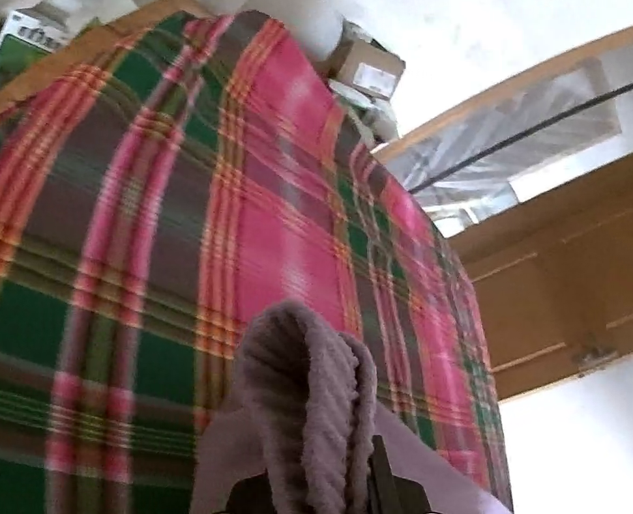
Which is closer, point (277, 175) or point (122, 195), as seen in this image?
point (122, 195)

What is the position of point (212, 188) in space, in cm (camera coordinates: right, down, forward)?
(-7.5, -5.2, 28.5)

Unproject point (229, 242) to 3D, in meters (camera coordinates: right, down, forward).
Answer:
(-0.060, -0.011, 0.274)

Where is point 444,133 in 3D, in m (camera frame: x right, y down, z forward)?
(0.580, -0.598, 1.756)

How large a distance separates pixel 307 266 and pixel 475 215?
79.22 inches

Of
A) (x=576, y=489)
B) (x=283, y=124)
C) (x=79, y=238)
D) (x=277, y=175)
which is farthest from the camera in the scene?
(x=576, y=489)

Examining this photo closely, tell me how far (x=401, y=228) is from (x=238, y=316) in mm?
381

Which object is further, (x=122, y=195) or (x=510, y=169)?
(x=510, y=169)

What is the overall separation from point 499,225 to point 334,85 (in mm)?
1274

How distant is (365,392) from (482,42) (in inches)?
56.78

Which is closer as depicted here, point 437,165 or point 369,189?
point 369,189

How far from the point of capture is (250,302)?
0.263 metres

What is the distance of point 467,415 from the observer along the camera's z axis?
470 mm

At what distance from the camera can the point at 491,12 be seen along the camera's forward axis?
108.5 centimetres

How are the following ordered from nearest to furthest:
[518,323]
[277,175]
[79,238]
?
[79,238] → [277,175] → [518,323]

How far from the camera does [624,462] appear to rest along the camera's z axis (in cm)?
106.8

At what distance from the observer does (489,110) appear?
1638 millimetres

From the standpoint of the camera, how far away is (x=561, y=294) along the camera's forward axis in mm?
1478

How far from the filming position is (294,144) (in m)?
0.429

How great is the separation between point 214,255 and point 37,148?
134 mm

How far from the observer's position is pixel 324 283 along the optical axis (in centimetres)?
34.3

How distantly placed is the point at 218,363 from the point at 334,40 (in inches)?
50.88

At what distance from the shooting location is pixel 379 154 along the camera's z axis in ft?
5.067
